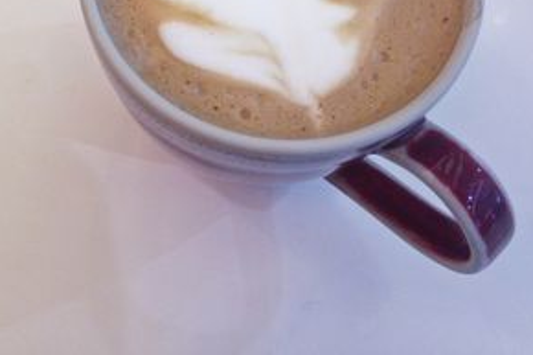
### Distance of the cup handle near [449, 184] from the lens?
10.7 inches.

